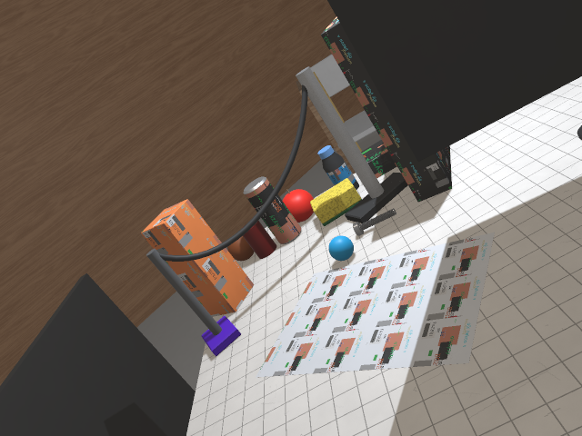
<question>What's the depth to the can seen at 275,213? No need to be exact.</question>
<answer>The estimated depth of the can seen at 275,213 from the camera is 955 mm.</answer>
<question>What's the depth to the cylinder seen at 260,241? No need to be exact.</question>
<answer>The estimated depth of the cylinder seen at 260,241 from the camera is 978 mm.</answer>
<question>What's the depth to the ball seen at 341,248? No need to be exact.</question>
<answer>The estimated depth of the ball seen at 341,248 from the camera is 772 mm.</answer>
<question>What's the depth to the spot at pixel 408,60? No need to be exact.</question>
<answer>The estimated depth of the spot at pixel 408,60 from the camera is 608 mm.</answer>
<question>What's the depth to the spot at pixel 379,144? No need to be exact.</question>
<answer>The estimated depth of the spot at pixel 379,144 from the camera is 1031 mm.</answer>
